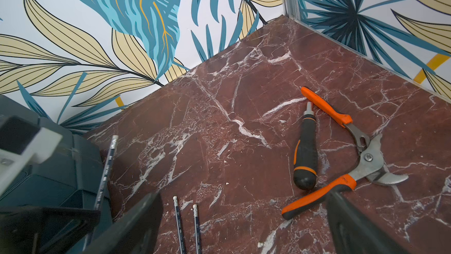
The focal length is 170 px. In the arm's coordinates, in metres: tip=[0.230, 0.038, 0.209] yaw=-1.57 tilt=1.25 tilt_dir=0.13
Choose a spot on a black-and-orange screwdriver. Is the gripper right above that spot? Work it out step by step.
Black-and-orange screwdriver: at (305, 154)
Where the gripper would land: (296, 249)
Error right in the picture ≈ 0.039 m
Error up in the picture ≈ 0.103 m
Picture right, in the arm's axes = (cos(yaw), sin(yaw)) = (cos(-1.57), sin(-1.57)) = (0.001, -1.000)
Picture up, in the arm's axes = (-sin(yaw), cos(yaw)) = (1.000, 0.001)
Move = error right · picture right + error up · picture up = 0.039 · (0.001, -1.000) + 0.103 · (1.000, 0.001) = (0.103, -0.039) m
Target = tip + move = (0.230, 0.038) + (0.103, -0.039) = (0.333, -0.001) m
Length of the move = √(0.103² + (-0.039)²) = 0.110 m
Lined up (within 0.02 m)? 0.110 ≥ 0.02, so no
